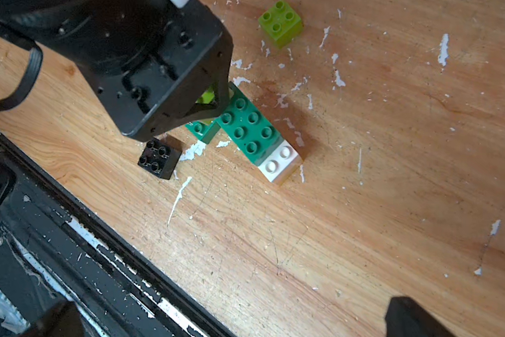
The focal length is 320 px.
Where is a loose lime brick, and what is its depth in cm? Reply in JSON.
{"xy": [280, 23], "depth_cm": 31.2}
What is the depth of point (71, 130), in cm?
39.2
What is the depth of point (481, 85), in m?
0.26
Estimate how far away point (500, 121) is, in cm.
25.3
